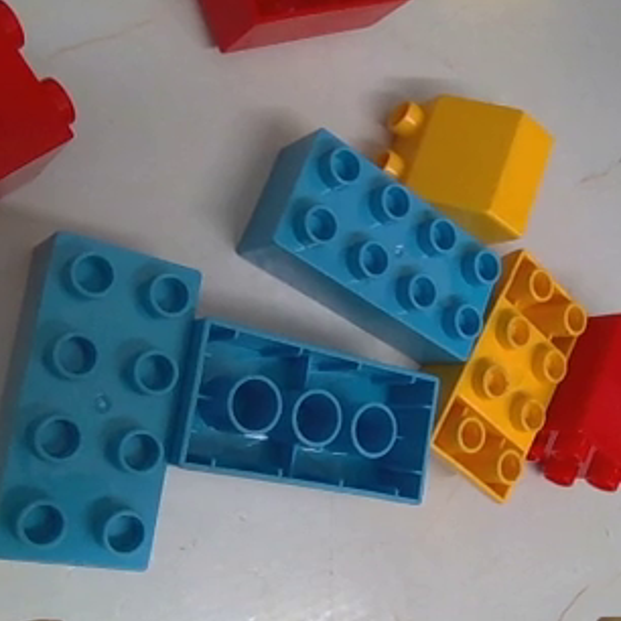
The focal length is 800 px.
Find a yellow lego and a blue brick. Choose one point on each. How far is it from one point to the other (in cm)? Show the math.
Yellow lego: at (463, 153), depth ~ 20.4 cm
Blue brick: at (102, 343), depth ~ 15.7 cm
Offset across the image ~ 9.4 cm
Depth offset = 20.4 - 15.7 = 4.7 cm
Total distance = sqrt(offset across the image**2 + depth offset**2) = sqrt(9.4**2 + 4.7**2) = 10.5 cm
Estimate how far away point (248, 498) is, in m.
0.20
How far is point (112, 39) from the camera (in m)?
0.18
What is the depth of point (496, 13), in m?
0.24
